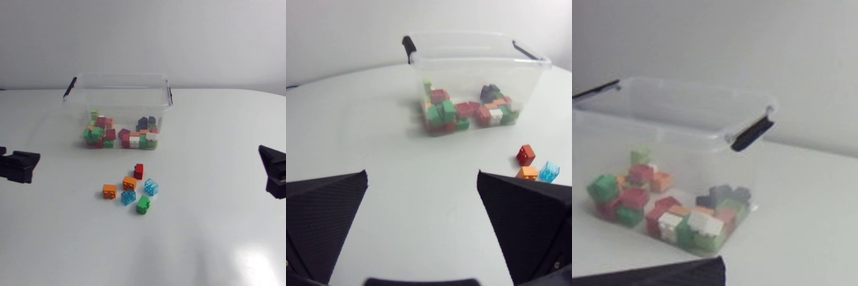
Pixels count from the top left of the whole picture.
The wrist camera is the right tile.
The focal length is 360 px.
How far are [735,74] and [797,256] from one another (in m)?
0.48

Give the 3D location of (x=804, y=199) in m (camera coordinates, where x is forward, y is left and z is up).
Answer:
(0.588, -0.148, -0.093)

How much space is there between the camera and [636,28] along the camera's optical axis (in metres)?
0.91

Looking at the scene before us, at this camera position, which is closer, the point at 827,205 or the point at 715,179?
the point at 715,179

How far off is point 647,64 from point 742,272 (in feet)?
2.12

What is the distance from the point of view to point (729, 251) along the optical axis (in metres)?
0.47

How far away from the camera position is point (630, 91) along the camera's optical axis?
0.62m

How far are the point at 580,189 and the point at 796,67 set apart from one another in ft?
1.62

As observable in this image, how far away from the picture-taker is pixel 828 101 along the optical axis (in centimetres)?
73.6

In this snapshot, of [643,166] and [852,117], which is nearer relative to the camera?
[643,166]

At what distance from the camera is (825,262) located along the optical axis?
43.9cm

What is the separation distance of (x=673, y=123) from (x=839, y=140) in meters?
0.37

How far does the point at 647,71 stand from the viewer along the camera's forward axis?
93.6cm

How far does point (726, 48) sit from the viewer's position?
808 mm

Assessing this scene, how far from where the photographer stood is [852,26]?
0.66 meters

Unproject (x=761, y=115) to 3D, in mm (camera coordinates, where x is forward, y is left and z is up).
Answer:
(455, -58, 34)

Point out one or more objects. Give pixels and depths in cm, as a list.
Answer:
- container (663, 112): 61.1 cm

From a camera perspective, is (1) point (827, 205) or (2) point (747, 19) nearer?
(1) point (827, 205)
